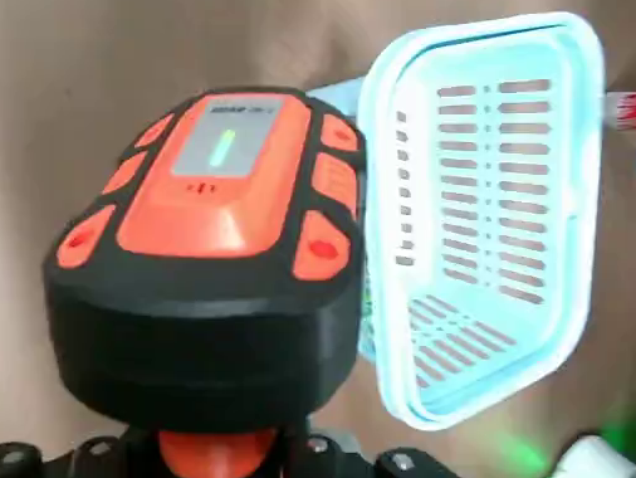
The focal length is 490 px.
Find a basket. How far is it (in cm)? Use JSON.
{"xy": [479, 115], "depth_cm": 49.0}
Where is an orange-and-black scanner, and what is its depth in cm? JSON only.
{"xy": [202, 284], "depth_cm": 8.0}
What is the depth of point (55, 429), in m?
0.456
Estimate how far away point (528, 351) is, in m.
0.467
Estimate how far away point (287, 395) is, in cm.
8.3
